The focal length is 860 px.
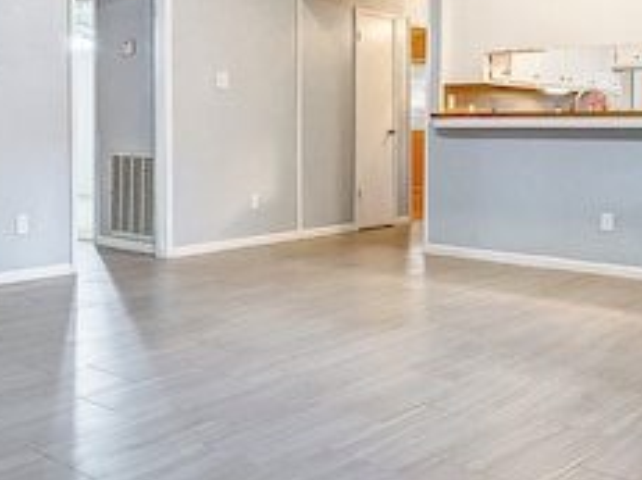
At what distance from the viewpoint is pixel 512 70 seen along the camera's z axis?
6.68 meters

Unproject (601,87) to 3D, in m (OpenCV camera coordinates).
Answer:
(2.31, -1.33, 7.65)

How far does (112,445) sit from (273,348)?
1285 millimetres

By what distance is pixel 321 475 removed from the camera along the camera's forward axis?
2.56 metres

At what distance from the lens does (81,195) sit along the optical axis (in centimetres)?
877

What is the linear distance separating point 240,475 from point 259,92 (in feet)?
15.9

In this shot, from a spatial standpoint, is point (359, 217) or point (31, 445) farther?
point (359, 217)

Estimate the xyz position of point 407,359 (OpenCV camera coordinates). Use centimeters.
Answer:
(33, 49, 379)

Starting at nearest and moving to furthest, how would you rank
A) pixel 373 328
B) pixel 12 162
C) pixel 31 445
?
pixel 31 445 < pixel 373 328 < pixel 12 162

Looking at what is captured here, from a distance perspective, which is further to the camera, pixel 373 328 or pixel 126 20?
pixel 126 20

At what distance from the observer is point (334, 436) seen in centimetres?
286

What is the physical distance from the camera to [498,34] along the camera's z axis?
648cm

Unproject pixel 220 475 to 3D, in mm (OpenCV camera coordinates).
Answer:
(-300, 663, 2514)

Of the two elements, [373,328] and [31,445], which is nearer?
[31,445]

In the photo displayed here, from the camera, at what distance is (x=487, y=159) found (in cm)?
647

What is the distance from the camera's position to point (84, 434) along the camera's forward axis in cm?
276

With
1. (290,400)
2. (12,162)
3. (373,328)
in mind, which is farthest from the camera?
(12,162)

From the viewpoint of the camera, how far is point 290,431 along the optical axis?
9.46 ft

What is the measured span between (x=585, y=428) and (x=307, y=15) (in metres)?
5.11

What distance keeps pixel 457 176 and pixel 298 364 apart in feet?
10.8

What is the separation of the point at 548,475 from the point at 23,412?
1.68 m

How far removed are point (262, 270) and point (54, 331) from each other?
2.02 m

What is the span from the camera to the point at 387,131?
8.44 metres
